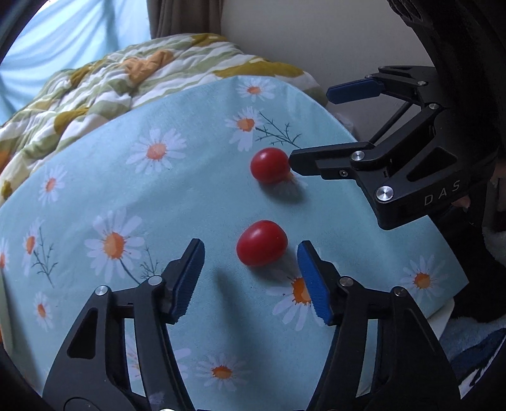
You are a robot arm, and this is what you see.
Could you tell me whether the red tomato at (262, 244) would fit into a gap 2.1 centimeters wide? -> No
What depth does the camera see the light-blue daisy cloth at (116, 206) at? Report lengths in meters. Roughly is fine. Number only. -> 0.14
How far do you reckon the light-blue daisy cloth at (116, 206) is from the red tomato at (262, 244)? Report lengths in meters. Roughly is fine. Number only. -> 0.13
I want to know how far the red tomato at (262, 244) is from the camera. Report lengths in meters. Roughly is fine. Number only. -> 0.12
